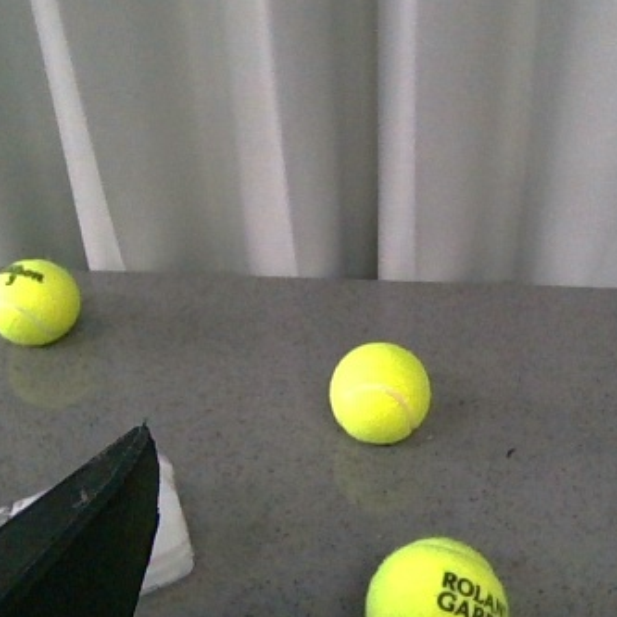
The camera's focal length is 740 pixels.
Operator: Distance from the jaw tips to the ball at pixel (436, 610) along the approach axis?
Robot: 13.5 cm or so.
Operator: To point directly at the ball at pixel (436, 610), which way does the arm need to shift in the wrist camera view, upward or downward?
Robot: Down, in its own frame.
